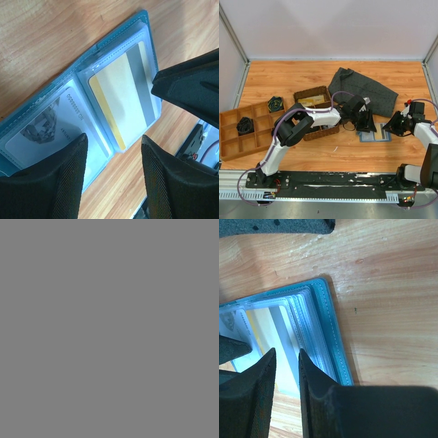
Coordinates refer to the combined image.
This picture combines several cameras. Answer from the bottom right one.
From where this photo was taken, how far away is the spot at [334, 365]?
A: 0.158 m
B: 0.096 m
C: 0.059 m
A
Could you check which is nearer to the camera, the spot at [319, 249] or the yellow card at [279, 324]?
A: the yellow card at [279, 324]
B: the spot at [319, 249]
B
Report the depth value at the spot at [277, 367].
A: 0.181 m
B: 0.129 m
A
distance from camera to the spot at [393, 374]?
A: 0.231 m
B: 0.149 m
B
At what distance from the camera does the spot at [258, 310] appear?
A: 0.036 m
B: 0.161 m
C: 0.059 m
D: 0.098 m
B
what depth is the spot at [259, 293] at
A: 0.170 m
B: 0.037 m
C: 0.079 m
A
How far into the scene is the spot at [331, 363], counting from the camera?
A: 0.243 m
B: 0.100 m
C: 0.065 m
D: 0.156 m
D
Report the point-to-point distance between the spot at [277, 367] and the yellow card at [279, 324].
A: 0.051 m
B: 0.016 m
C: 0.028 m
A
